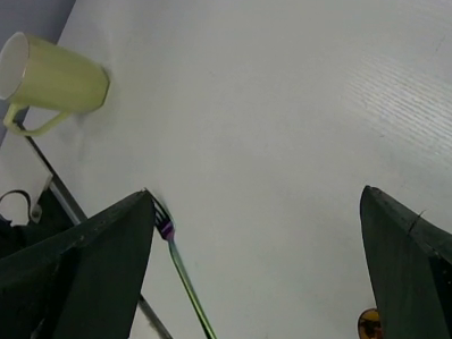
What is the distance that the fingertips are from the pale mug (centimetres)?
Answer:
44.5
